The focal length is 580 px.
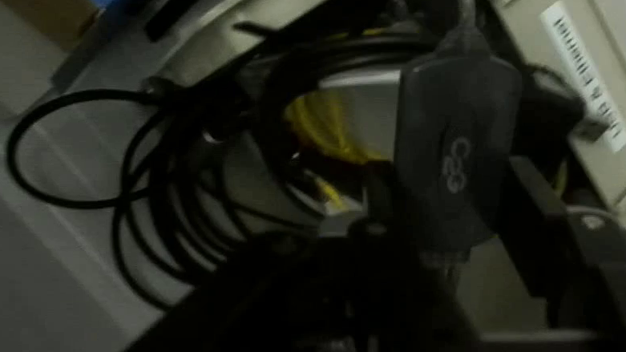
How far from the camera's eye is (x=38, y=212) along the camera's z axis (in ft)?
1.403

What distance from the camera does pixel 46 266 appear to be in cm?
42.8

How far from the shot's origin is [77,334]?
433 millimetres

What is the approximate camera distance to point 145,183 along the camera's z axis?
44.6cm

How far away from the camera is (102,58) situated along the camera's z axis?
44.1 cm

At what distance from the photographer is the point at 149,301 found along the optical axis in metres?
0.440

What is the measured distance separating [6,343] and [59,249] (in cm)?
7.0

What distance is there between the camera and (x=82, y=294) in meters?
0.435

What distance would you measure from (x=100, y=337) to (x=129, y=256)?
0.060m

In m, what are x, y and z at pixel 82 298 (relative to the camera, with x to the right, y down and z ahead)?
(-0.164, 0.088, 0.435)

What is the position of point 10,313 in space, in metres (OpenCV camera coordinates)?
(-0.206, 0.094, 0.420)

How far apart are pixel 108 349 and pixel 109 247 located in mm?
74

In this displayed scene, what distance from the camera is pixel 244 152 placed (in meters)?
0.456

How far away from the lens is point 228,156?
17.87 inches

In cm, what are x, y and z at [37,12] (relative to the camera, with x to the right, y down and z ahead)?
(-17.9, -10.7, 39.8)

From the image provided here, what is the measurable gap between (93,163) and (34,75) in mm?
72
